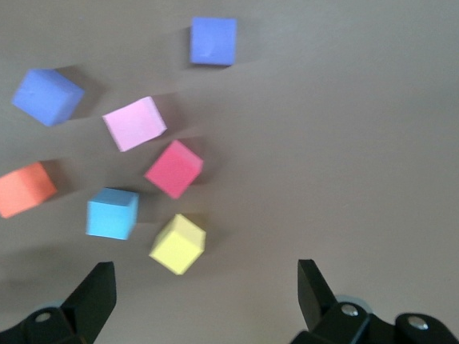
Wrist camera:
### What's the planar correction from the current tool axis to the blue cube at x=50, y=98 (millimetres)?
240 millimetres left, then 106 millimetres up

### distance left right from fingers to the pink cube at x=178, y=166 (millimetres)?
60 millimetres left

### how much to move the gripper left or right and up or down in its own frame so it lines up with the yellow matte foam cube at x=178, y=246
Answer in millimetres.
65 millimetres left, then 129 millimetres down

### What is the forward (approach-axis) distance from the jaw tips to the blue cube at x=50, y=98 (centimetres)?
29.4 centimetres

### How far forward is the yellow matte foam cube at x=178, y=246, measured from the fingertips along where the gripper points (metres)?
0.325 metres

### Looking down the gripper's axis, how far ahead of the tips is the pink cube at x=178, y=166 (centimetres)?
30.8 centimetres

